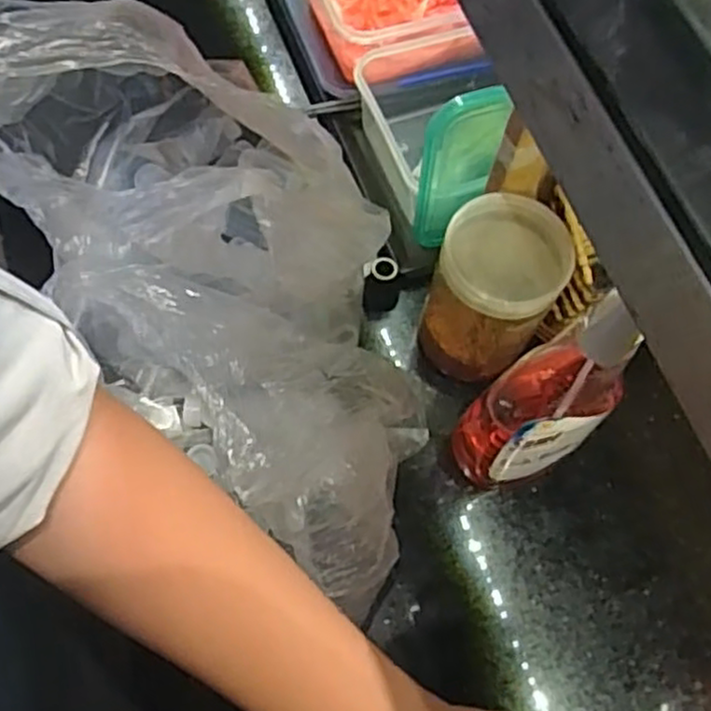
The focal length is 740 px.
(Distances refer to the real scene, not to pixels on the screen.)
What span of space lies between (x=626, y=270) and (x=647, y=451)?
404 millimetres

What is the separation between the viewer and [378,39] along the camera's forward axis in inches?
25.93

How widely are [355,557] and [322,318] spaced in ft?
0.716

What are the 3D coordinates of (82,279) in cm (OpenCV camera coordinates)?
(-17.6, -4.9, 47.6)

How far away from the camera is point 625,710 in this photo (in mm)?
536

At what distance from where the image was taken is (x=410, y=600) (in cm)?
55.3

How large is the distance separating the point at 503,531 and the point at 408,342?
17.7cm

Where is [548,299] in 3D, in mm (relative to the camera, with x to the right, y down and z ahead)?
(131, -38, 502)

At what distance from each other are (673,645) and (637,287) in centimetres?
41.1

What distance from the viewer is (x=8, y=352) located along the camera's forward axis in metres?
0.262

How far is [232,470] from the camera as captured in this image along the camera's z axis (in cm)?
44.5

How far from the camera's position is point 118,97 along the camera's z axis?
62.7cm

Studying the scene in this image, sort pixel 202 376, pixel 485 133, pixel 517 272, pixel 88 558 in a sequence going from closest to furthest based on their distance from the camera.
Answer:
pixel 88 558 → pixel 202 376 → pixel 517 272 → pixel 485 133

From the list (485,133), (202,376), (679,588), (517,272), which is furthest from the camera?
(485,133)

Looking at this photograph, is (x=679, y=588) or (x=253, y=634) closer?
(x=253, y=634)

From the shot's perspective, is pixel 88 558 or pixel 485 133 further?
pixel 485 133

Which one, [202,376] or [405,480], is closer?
[202,376]

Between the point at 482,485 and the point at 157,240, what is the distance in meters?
0.311

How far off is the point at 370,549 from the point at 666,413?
33.4 centimetres

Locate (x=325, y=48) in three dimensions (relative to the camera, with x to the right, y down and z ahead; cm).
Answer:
(-3.1, -31.6, 76.1)

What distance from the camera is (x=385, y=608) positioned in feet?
1.807

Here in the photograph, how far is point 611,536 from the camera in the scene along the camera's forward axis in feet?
1.916

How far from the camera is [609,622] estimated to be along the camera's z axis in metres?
0.557
